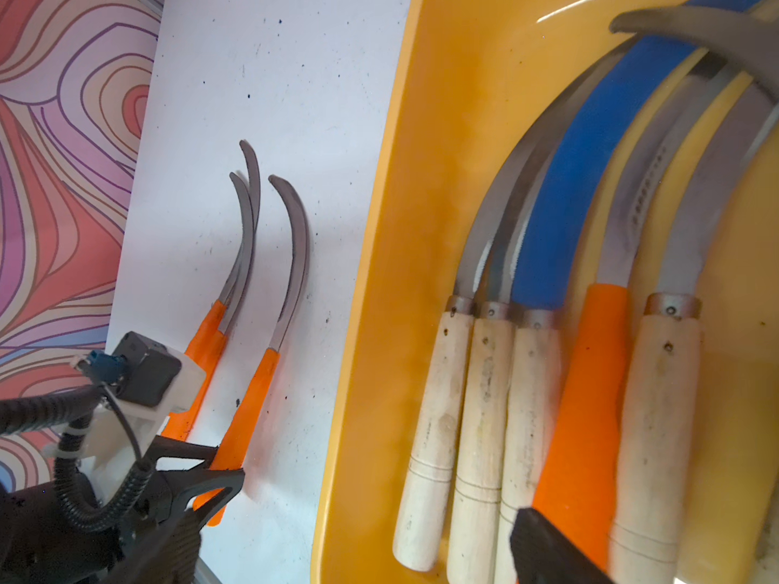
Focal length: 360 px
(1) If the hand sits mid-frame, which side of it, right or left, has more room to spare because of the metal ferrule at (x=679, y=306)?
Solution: left
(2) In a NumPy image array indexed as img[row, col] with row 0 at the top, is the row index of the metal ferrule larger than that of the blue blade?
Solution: yes
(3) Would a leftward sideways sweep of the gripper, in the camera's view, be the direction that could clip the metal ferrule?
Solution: no
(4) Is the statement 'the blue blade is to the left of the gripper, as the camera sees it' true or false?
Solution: false
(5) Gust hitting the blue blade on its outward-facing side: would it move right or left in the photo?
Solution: left
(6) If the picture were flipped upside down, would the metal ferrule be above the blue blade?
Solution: yes
